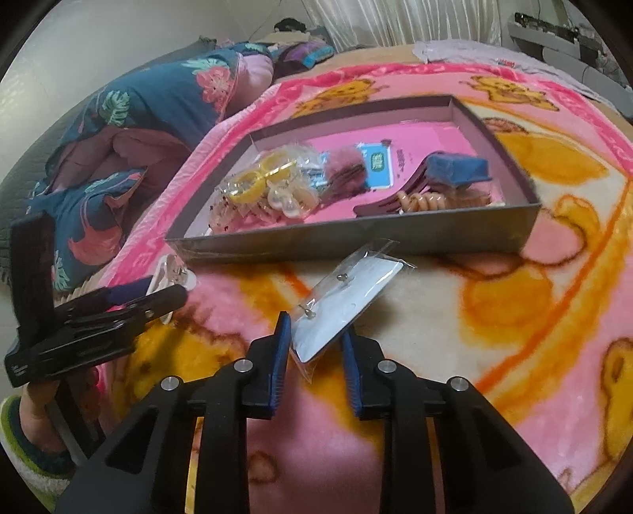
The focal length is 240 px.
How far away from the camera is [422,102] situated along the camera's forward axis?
241 mm

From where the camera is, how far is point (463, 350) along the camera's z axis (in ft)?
0.334

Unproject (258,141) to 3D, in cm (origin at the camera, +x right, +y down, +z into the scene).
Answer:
(-8.7, -18.4, 33.8)

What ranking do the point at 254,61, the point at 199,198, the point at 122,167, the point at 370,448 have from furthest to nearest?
the point at 254,61 > the point at 122,167 > the point at 199,198 > the point at 370,448

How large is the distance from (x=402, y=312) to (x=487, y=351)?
0.055m

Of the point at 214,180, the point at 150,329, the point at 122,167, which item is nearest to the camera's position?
the point at 150,329

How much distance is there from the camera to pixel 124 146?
1.406ft

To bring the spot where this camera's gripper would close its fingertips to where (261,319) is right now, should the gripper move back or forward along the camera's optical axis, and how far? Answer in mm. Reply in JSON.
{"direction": "forward", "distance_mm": 26}

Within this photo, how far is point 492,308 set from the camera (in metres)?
0.108

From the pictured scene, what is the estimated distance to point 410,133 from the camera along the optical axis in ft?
0.805

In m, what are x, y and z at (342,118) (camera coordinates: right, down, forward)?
(0.038, -0.191, 0.289)

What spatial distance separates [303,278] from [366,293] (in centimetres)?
6.3

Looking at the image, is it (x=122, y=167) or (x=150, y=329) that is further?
(x=122, y=167)

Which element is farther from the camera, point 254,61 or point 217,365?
point 254,61

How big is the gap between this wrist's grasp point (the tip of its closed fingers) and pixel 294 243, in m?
0.058

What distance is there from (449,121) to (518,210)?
0.217 m

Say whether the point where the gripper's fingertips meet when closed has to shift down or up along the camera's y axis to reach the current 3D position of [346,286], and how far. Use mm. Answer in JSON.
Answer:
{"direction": "up", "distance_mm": 22}

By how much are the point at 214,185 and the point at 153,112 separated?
32.0cm

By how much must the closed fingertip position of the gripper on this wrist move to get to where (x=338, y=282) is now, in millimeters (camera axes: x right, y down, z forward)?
(12, -24, 4)

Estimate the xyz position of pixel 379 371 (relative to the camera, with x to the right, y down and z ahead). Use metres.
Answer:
(0.022, 0.037, 0.073)

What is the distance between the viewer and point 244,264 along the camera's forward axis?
0.196m

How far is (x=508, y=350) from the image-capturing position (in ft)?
0.295

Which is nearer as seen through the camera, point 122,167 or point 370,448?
point 370,448

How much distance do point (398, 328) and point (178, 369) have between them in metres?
0.158

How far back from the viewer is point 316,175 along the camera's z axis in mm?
219

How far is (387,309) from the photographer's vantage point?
0.133 meters

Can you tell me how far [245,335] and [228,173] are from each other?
0.228m
